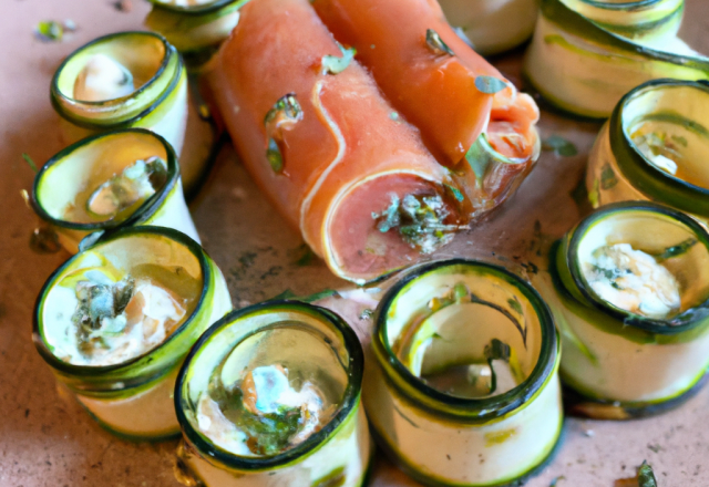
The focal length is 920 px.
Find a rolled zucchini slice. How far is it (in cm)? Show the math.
Position in the image: (129, 324)
Endpoints: (95, 417), (164, 229)
Size in the image = √((164 − 95)² + (417 − 229)²) = 200 px
Actual size ≈ 3.8 cm
Distance from the camera = focal length × actual size / size in the image = 920 × 3.8 / 200 = 17.5 cm
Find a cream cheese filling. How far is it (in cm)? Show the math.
Position in the image: (261, 413)
Endpoints: (196, 418), (335, 407)
Size in the image = √((335 − 196)² + (418 − 407)²) = 139 px
Actual size ≈ 2.5 cm
Distance from the camera = focal length × actual size / size in the image = 920 × 2.5 / 139 = 16.5 cm
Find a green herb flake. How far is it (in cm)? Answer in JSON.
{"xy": [676, 249], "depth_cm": 17.4}
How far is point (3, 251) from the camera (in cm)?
21.7
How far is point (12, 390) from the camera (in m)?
0.19
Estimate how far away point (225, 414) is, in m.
0.16
